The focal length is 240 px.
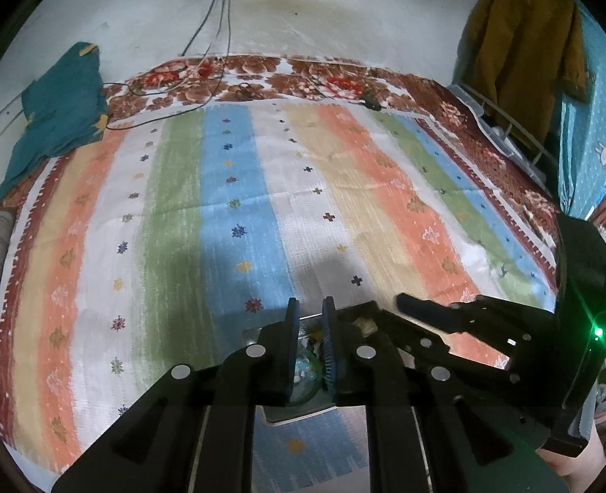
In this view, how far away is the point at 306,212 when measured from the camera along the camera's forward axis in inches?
15.12

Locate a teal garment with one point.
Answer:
(58,112)

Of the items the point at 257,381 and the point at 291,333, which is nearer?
the point at 257,381

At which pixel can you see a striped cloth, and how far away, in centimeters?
(243, 207), 37.5 centimeters

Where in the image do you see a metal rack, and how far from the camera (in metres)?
(503, 132), 0.764 metres

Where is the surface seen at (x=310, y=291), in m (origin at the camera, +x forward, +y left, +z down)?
(0.311, -0.010, 0.058)

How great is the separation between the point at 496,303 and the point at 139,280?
0.389 m

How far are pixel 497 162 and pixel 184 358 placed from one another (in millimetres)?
1138

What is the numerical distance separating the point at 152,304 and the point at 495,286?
1.865 feet

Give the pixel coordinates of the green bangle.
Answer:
[304, 367]

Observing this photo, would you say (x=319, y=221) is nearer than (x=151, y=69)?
Yes

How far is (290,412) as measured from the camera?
0.553 ft

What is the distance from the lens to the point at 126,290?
25.8cm

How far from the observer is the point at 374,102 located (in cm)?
73.4

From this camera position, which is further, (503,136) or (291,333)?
(503,136)

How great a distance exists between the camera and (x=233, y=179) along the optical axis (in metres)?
0.408

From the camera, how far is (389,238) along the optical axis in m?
0.381

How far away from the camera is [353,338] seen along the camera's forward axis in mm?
89

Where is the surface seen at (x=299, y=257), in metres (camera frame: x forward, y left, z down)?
(0.337, 0.005, 0.015)

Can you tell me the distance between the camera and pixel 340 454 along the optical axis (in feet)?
0.599

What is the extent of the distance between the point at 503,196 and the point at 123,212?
0.984 metres
